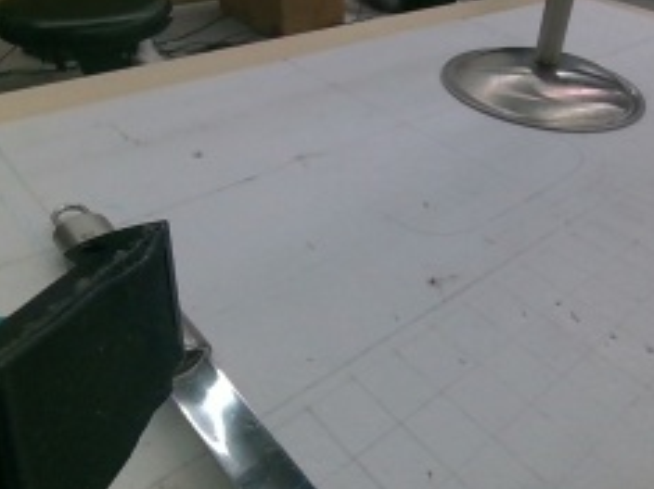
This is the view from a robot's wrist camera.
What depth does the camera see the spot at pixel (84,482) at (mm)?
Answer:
Maybe 70 millimetres.
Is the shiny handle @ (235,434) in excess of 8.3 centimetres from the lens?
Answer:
Yes.
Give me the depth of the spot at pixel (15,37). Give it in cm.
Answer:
It's 111.3 centimetres away.
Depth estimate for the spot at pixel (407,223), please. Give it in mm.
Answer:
Roughly 287 millimetres.
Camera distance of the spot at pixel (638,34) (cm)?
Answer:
Depth: 53.8 centimetres.
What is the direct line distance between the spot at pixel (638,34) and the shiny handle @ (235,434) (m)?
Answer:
It's about 0.541 metres.
